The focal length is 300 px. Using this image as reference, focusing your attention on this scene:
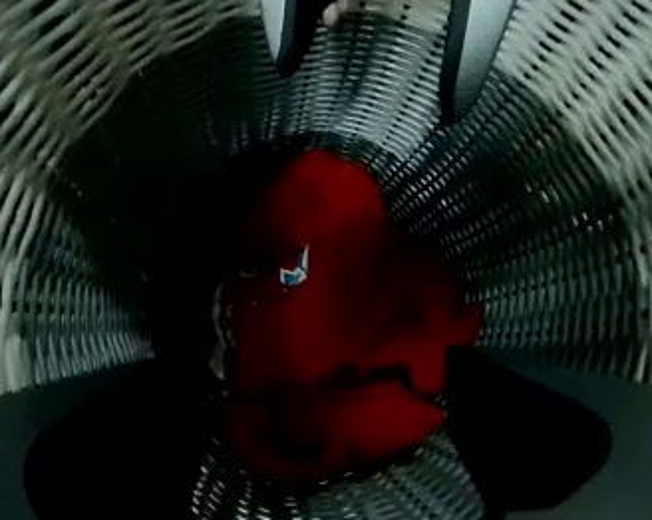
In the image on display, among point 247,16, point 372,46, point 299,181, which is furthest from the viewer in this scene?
point 299,181

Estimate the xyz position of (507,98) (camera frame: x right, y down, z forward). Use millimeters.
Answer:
(149, -127, 196)

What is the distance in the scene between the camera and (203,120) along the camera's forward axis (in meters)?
0.23

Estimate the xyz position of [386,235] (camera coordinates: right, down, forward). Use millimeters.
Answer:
(60, -24, 293)

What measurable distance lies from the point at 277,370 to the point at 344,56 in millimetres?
297

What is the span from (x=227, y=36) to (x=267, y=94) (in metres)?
0.07

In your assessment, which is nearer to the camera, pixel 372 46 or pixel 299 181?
pixel 372 46

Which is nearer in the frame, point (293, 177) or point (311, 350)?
point (311, 350)

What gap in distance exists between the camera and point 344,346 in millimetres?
258

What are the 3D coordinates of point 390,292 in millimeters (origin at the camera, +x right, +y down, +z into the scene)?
(58, 30, 269)

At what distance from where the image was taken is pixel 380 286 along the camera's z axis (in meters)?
0.27

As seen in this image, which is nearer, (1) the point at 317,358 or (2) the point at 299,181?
(1) the point at 317,358

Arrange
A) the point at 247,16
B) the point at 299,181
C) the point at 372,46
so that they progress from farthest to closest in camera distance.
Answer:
the point at 299,181, the point at 372,46, the point at 247,16

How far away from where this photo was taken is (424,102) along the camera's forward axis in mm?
258

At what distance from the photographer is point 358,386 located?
239mm

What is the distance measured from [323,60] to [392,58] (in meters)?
0.07

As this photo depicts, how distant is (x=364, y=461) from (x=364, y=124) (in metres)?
0.32

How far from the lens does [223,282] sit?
0.32m

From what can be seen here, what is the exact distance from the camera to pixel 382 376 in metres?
0.24

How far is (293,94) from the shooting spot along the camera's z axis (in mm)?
268

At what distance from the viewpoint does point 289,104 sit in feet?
0.91

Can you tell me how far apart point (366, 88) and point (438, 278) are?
0.20 metres

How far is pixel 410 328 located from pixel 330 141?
22.4cm
